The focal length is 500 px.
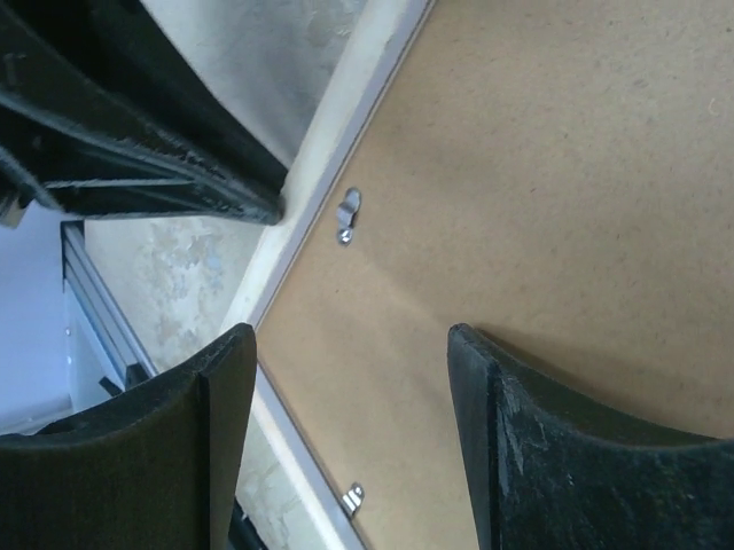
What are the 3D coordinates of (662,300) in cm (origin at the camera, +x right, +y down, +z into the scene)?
(6.7, 0.6, 11.3)

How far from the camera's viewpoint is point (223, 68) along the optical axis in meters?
0.24

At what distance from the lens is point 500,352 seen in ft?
0.38

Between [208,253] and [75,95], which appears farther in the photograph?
[208,253]

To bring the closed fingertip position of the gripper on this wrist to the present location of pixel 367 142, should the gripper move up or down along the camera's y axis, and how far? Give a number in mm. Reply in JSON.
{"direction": "up", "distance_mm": 62}

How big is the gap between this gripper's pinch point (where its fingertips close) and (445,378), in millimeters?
38

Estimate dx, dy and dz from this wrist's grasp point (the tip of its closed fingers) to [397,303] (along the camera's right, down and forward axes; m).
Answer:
(0.015, -0.008, 0.024)

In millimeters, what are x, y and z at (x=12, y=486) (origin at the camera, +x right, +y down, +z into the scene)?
(-34, 21, 47)

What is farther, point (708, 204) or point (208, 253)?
point (208, 253)

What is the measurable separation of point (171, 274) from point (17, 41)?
9.01 inches

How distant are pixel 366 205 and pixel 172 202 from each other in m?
0.07

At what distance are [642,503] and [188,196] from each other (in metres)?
0.17

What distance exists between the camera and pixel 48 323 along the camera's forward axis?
0.57 metres

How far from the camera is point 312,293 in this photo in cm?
20.7

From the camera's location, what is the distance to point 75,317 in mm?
537

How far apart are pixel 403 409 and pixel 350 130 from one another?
0.329 ft

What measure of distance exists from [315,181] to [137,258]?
257 millimetres

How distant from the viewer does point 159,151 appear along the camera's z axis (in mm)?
153

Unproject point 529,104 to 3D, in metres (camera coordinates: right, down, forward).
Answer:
(0.041, -0.043, 0.127)

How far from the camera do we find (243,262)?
263 mm

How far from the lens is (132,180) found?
16.9 cm

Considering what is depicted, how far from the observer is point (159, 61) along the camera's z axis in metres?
0.15

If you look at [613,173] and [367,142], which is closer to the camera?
[613,173]

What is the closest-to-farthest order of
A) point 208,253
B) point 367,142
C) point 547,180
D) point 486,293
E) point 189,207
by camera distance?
point 547,180, point 486,293, point 367,142, point 189,207, point 208,253

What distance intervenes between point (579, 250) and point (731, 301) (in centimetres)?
3.3

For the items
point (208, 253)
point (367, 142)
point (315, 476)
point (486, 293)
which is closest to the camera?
point (486, 293)

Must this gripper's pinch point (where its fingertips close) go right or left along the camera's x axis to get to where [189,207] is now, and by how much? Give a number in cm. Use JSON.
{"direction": "left", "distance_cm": 6.3}
